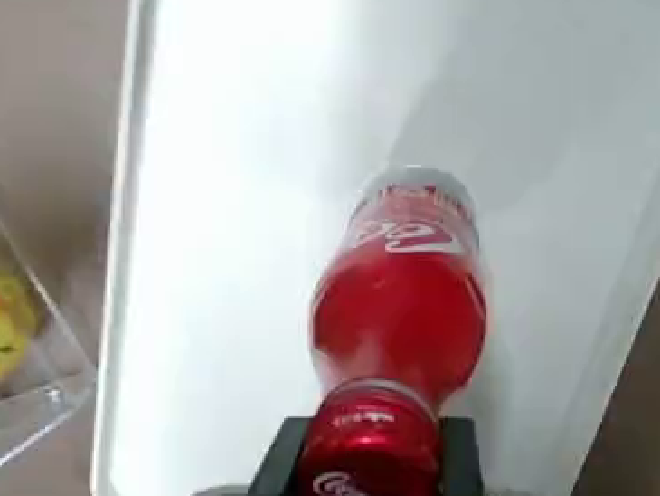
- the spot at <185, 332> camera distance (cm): 37.9
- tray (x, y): <559, 22>
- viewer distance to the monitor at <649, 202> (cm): not visible
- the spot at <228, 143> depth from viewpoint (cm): 33.7
